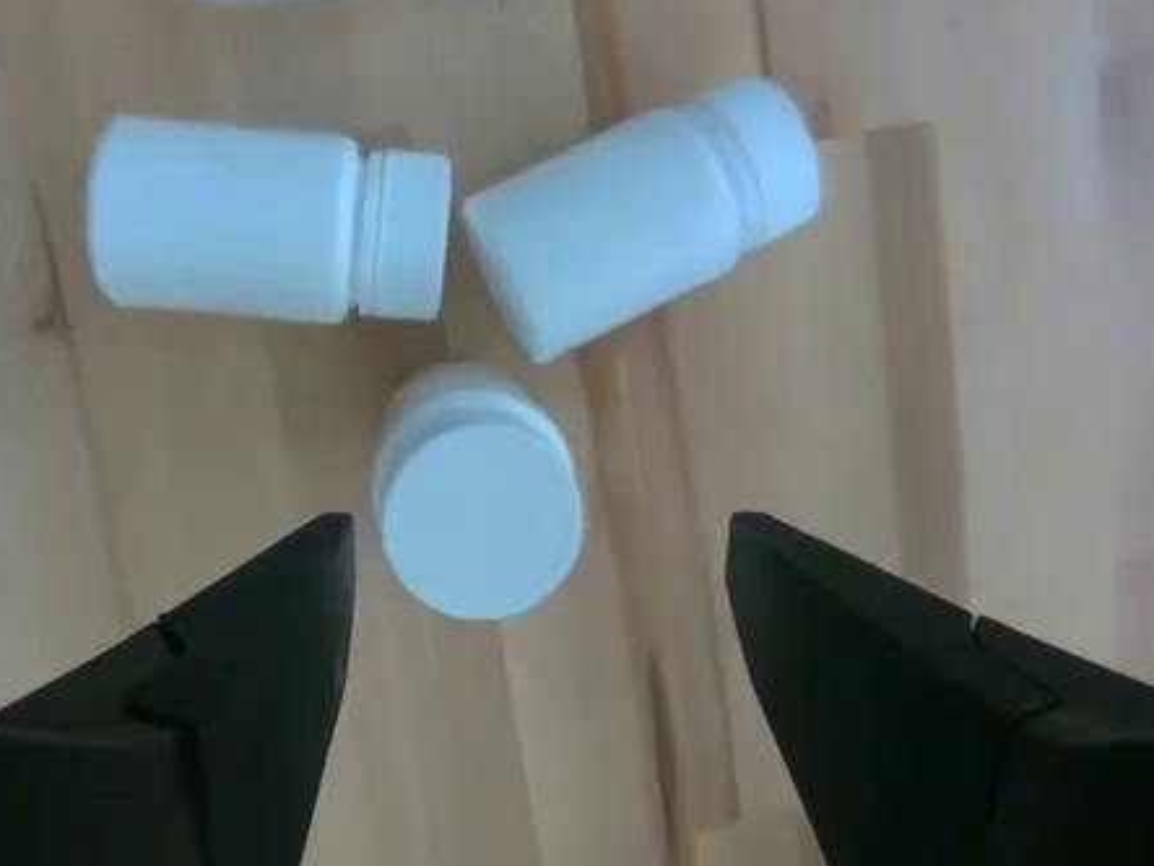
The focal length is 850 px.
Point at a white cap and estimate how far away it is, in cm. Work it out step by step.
Location: (476, 479)
Endpoints: (375, 491), (580, 491)
Size in pixels = 580 - 375 = 205 px
Physical size ≈ 3.6 cm
Distance from the camera = focal length · physical size / size in pixels = 850 · 3.6 / 205 = 14.9 cm
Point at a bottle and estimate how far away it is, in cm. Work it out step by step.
Location: (632, 214)
Endpoints: (490, 288), (810, 131)
Size in pixels = √((810 - 490)² + (288 - 131)²) = 356 px
Physical size ≈ 7.3 cm
Distance from the camera = focal length · physical size / size in pixels = 850 · 7.3 / 356 = 17.4 cm
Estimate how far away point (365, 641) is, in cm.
22.1
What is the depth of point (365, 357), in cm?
20.9
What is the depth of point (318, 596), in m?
0.083
